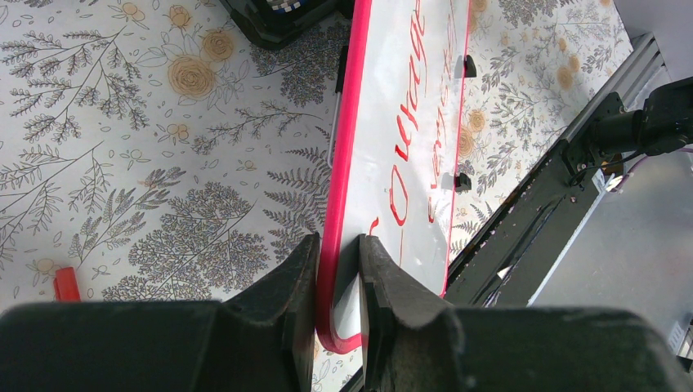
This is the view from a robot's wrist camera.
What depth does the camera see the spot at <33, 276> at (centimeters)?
26.2 cm
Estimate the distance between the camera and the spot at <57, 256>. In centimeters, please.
26.9 cm
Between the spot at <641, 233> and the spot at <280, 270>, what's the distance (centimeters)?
78.7 cm
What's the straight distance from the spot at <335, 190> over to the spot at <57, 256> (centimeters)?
26.5 cm
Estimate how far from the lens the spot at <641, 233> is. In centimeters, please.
64.6 cm
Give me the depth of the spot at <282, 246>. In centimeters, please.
34.7 cm
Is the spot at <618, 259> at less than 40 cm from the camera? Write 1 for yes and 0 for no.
0
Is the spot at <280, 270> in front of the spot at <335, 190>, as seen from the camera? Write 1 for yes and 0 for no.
1
